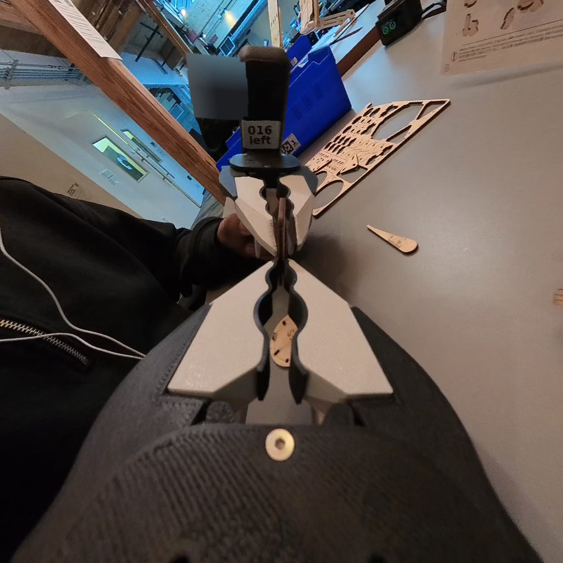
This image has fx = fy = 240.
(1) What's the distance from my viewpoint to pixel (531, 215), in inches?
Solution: It's about 5.5 in away.
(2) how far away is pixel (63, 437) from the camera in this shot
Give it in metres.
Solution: I'd say 0.176 m.
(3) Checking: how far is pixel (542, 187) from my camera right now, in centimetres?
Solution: Roughly 14.5 cm from the viewpoint.
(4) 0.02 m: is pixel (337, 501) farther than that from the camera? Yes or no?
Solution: yes
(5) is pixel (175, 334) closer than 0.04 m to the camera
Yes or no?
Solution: no
